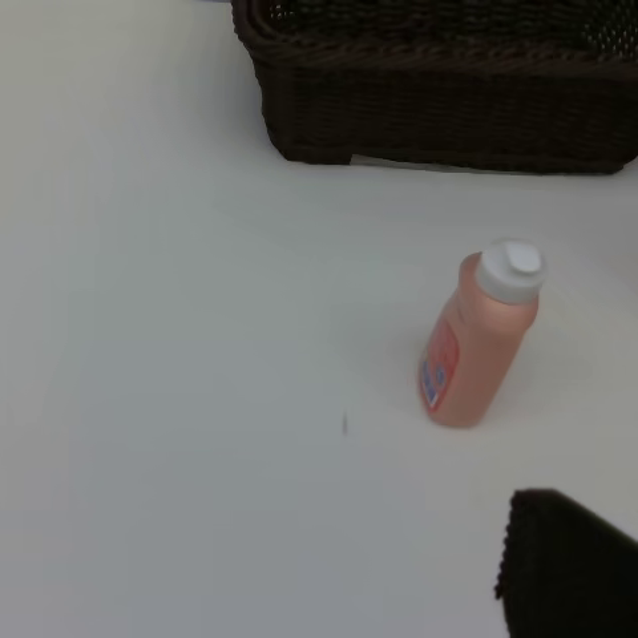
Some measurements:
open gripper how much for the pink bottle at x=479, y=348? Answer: approximately 3.9 cm
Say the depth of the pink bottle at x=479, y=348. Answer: approximately 35.5 cm
